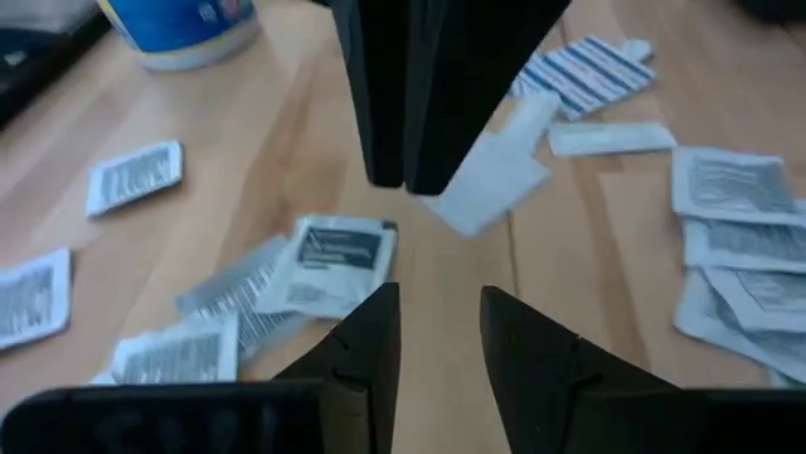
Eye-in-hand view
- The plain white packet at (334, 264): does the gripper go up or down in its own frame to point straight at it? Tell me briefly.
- The gripper should go down.
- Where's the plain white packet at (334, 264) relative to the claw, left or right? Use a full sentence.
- Relative to the gripper, the plain white packet at (334, 264) is on the left.
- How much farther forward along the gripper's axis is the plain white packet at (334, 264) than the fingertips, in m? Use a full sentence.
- The approach depth from the fingertips to the plain white packet at (334, 264) is about 0.070 metres.
